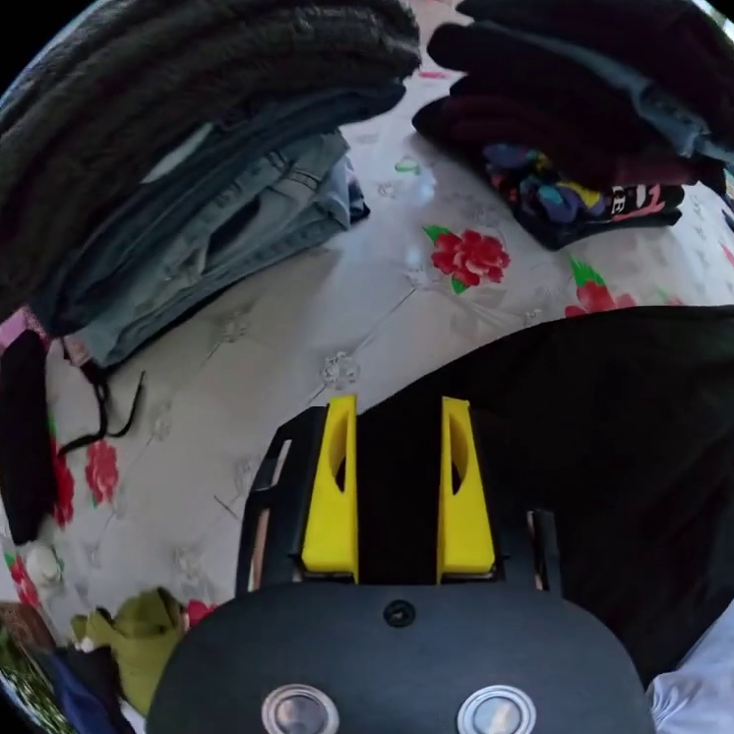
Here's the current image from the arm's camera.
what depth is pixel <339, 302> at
30.5 centimetres
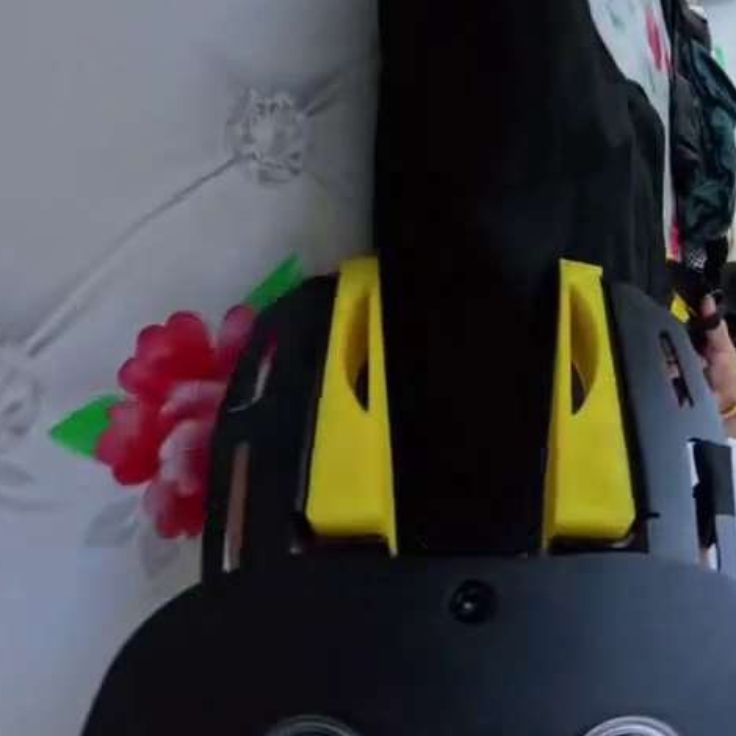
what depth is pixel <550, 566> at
5.4 centimetres
